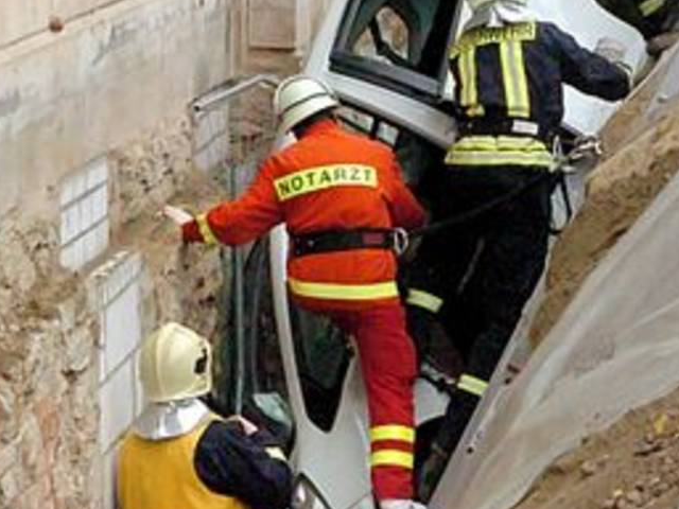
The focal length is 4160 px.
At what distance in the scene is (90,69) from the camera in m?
15.2

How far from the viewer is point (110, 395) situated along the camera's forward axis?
15.4 metres

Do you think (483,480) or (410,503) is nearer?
(483,480)

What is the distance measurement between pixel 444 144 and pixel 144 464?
10.6 feet

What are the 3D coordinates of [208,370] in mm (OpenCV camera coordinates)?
(-464, 411, 14739)

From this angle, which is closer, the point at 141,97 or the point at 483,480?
the point at 483,480

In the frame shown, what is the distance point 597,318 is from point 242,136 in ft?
27.5

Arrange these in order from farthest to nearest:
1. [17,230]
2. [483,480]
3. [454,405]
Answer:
1. [454,405]
2. [17,230]
3. [483,480]

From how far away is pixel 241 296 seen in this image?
723 inches

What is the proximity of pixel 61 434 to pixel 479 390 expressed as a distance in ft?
7.15

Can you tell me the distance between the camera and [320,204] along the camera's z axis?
16.1 metres

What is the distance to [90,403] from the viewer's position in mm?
14798

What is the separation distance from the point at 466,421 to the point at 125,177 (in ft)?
5.29

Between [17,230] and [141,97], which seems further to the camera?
[141,97]

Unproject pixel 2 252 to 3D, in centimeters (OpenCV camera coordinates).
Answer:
(-109, -1, 1349)

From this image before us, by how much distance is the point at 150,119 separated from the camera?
16.8 m

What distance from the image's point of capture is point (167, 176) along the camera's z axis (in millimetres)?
17117

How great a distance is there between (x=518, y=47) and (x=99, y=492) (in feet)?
9.81

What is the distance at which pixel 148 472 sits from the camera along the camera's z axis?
14515 mm

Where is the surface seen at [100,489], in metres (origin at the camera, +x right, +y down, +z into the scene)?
(-0.86, 0.85, 15.05)

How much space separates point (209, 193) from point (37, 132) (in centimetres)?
411

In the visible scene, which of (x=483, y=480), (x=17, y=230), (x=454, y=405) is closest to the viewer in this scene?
(x=483, y=480)

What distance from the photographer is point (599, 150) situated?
1686cm
